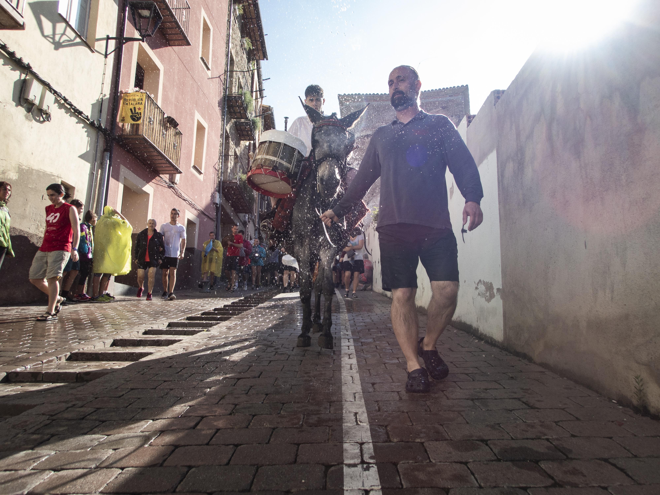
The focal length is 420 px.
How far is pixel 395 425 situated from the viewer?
2094 millimetres

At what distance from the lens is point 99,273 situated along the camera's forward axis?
841cm

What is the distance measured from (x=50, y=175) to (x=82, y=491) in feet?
26.5

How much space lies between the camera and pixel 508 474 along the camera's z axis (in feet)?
5.27

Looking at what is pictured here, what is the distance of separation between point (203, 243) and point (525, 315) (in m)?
13.6

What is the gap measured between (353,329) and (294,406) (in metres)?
3.22

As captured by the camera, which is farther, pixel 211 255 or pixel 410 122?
pixel 211 255

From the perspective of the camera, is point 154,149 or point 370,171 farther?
point 154,149

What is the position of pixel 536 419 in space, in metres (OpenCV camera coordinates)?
(1.07, 0.90, 2.16)

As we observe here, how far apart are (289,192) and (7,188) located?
3.97m

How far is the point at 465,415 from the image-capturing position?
7.36ft

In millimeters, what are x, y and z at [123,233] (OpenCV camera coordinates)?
(-4069, -284, 8172)

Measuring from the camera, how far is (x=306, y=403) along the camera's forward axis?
2.45 m

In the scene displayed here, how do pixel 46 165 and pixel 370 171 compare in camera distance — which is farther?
pixel 46 165

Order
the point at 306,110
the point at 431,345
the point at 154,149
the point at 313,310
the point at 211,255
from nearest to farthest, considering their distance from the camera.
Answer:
the point at 431,345, the point at 306,110, the point at 313,310, the point at 154,149, the point at 211,255

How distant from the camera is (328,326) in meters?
4.22

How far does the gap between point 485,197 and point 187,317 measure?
4.58 meters

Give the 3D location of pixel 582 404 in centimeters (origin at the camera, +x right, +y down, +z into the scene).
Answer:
(144, 90, 237)

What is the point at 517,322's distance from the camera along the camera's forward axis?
3742mm

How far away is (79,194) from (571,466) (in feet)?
32.1

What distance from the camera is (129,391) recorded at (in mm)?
2725

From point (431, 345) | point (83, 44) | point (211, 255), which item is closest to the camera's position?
point (431, 345)

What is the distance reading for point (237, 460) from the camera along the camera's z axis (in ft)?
5.69
